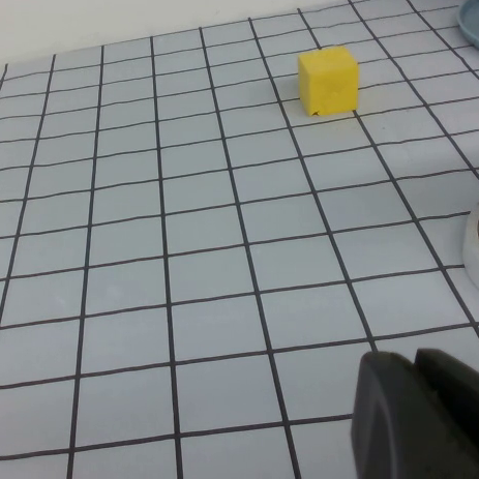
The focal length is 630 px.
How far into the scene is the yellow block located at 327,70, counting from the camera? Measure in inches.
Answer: Somewhere near 17.3 inches.
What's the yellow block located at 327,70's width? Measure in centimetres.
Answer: It's about 4.2 centimetres across.
